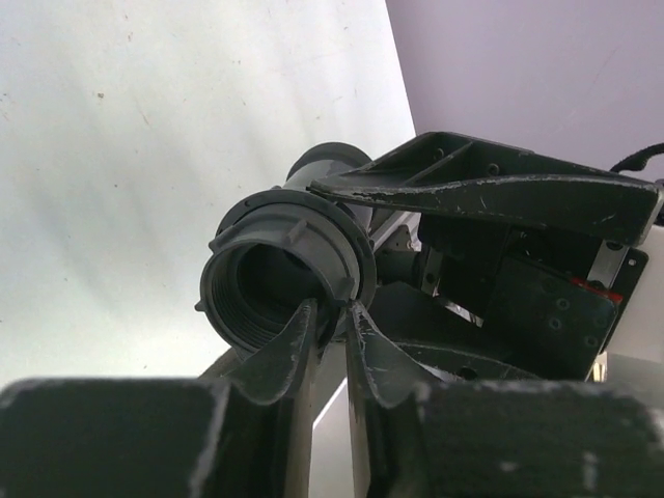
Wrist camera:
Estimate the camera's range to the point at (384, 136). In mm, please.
Roughly 655mm
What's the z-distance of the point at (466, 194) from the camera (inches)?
Roughly 6.2in
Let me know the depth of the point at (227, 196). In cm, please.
Roughly 40.2cm
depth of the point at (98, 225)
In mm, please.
Roughly 305mm
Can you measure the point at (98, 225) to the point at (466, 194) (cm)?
Roughly 27.4cm
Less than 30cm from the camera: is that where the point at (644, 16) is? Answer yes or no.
No
